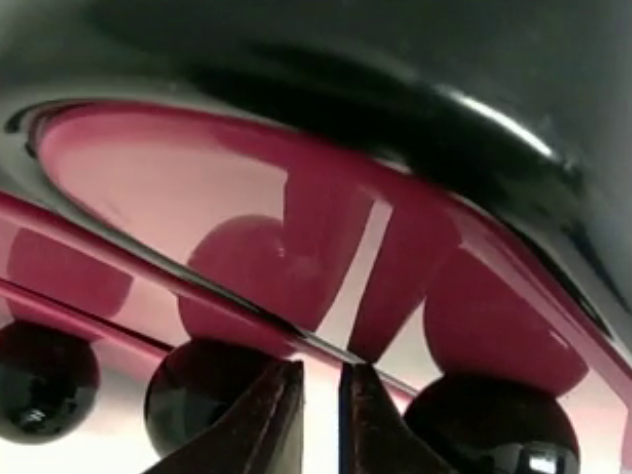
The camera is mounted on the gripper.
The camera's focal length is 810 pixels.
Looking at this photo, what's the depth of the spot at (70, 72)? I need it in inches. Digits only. 2.9
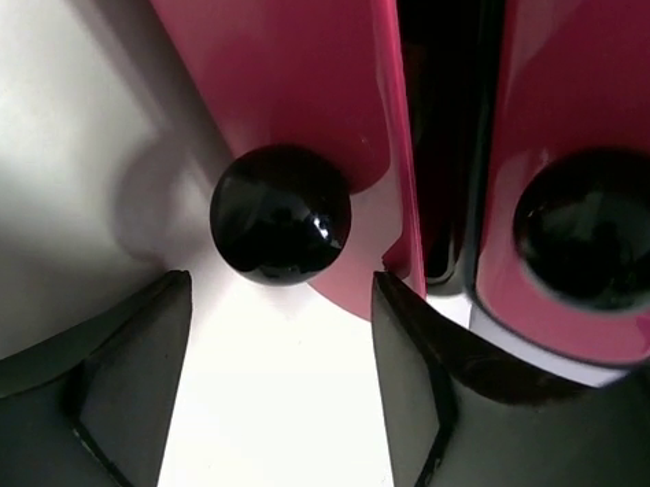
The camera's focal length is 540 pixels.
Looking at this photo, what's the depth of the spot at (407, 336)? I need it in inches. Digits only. 3.9
